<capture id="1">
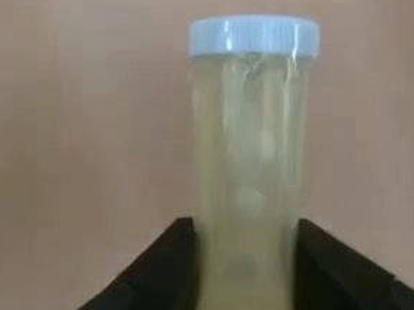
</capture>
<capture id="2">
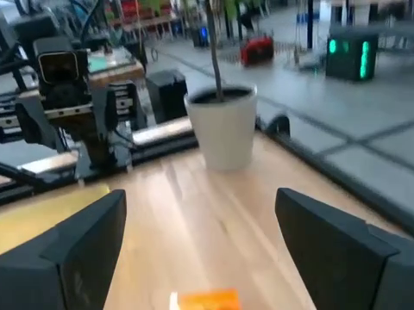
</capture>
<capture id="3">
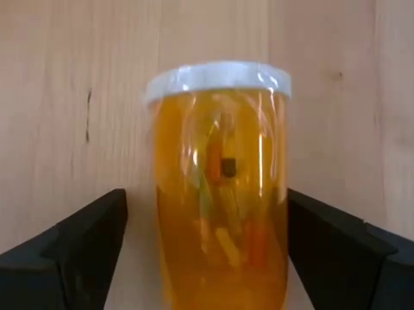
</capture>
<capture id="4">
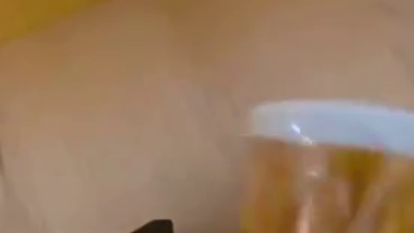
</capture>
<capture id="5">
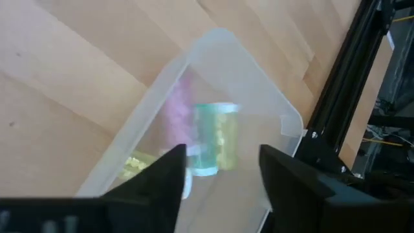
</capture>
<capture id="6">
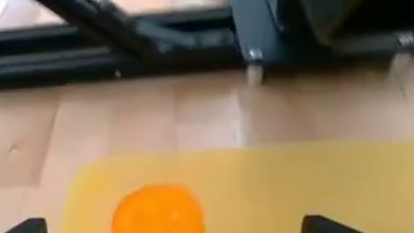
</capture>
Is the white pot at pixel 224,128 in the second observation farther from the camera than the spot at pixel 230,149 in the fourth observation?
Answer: Yes
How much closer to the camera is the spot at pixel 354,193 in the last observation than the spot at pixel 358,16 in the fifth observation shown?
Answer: 9.2 cm
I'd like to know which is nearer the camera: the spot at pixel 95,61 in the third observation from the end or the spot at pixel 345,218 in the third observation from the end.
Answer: The spot at pixel 345,218 in the third observation from the end
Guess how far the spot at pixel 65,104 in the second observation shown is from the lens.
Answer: 34.6 cm
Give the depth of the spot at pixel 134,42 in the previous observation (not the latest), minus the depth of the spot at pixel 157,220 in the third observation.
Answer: 7.4 cm
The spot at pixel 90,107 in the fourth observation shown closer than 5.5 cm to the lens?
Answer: No
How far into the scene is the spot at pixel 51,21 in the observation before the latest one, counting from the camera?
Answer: 14.1 cm
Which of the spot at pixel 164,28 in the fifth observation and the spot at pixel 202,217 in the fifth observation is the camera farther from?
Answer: The spot at pixel 202,217 in the fifth observation
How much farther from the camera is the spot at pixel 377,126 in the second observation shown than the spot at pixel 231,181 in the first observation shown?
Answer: 244.5 cm
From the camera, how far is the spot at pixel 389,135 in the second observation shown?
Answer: 239.0 cm
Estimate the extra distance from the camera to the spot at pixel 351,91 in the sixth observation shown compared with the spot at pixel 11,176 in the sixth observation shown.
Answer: 5.6 cm
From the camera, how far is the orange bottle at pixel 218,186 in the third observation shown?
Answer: 8.3 cm
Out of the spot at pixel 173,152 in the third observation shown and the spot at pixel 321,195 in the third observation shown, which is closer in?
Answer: The spot at pixel 173,152 in the third observation shown
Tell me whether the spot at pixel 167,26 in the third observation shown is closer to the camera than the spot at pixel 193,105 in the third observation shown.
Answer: No
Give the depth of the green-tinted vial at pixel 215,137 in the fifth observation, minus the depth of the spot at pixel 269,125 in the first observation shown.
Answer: 12.0 cm
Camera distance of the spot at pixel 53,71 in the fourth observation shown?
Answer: 13.0 cm
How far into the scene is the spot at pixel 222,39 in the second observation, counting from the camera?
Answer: 532.3 cm
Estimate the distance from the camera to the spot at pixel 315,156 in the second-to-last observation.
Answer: 27.7 cm
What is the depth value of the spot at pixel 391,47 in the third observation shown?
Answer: 11.8 cm
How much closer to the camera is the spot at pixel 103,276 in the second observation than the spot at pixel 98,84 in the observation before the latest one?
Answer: 7.9 cm
